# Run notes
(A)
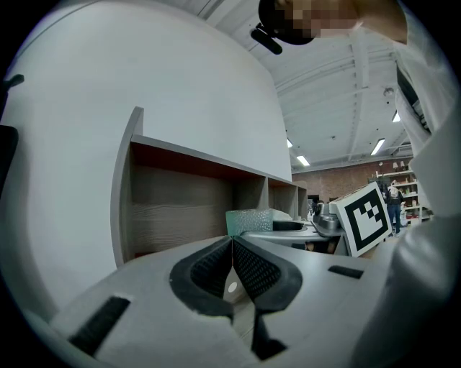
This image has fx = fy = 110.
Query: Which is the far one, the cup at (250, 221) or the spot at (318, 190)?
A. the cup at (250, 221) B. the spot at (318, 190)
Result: B
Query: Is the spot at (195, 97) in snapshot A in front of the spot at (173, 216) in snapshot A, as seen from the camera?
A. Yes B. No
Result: B
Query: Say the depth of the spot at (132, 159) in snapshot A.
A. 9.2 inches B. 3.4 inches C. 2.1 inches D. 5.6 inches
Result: D
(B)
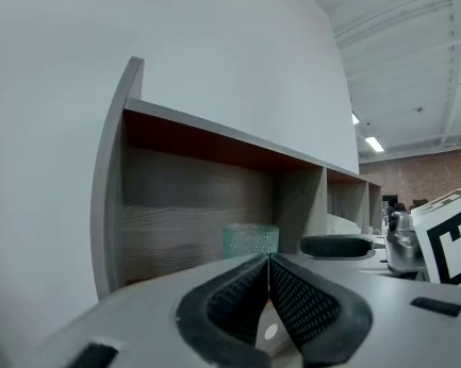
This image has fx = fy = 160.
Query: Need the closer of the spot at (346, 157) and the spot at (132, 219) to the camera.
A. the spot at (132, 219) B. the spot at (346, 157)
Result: A
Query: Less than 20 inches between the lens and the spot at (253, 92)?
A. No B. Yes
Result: B
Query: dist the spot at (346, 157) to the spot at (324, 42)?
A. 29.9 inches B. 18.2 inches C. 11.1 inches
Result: A
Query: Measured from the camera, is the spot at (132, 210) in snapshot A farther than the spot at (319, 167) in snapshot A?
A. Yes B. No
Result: B
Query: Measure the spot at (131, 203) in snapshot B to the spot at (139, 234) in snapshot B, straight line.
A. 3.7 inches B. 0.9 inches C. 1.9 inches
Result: C
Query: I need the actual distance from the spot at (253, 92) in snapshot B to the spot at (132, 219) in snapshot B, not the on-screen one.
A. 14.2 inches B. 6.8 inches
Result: A
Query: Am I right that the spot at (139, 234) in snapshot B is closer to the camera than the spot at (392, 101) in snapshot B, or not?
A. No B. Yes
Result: B
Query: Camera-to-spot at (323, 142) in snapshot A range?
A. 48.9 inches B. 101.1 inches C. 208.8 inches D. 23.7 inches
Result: B
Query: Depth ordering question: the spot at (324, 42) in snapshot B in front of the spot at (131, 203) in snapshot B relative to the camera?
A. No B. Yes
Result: A
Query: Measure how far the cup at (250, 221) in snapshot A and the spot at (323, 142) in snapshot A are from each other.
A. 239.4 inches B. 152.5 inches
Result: B
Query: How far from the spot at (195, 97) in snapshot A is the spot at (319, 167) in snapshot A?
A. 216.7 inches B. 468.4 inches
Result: A
